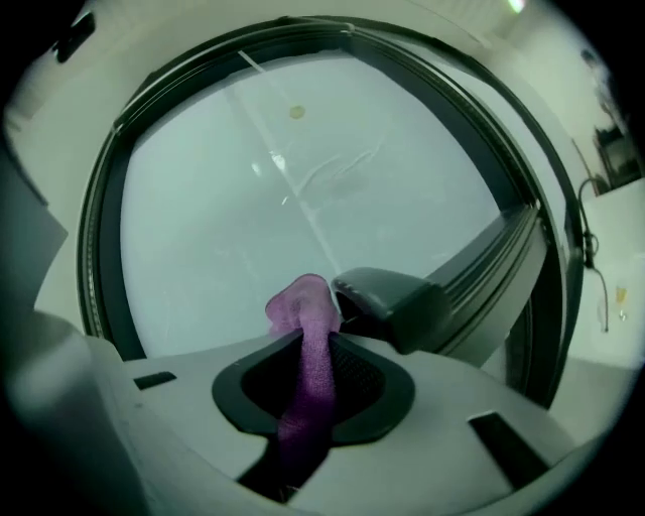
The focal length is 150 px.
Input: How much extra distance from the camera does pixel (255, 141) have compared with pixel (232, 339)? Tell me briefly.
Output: Approximately 32 mm.
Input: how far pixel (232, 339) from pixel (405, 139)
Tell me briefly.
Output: Just about 420 mm.
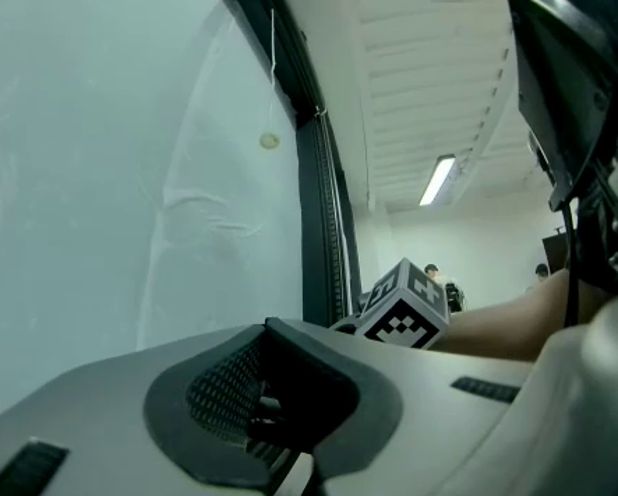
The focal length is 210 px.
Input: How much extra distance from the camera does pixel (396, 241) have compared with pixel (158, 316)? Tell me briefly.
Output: Approximately 3087 mm.
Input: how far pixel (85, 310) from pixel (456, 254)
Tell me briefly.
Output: Just about 3900 mm.
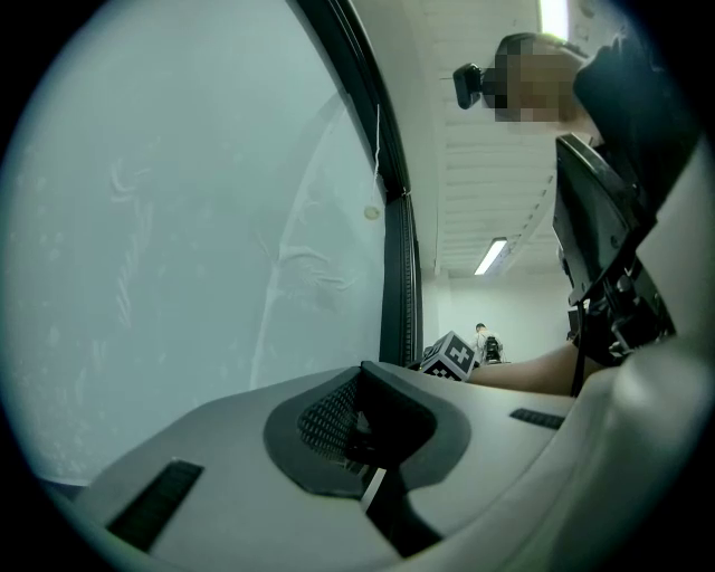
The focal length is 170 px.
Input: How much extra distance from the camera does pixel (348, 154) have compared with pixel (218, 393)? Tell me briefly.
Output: Approximately 217 mm.
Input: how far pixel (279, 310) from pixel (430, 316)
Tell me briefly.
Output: Just about 2904 mm.
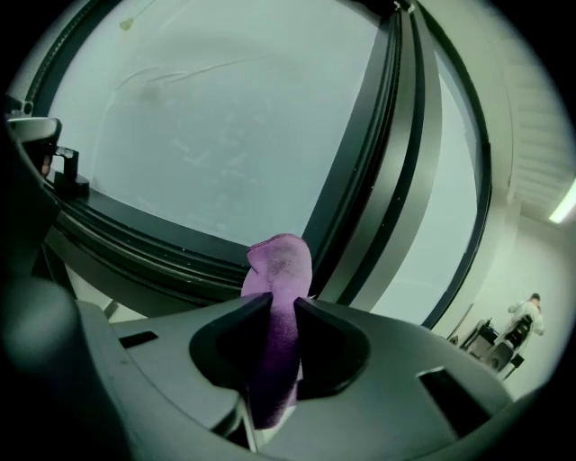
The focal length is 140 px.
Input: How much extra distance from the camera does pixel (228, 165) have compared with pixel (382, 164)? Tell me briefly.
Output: Approximately 47 mm.
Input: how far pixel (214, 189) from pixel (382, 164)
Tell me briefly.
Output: Just about 191 mm.
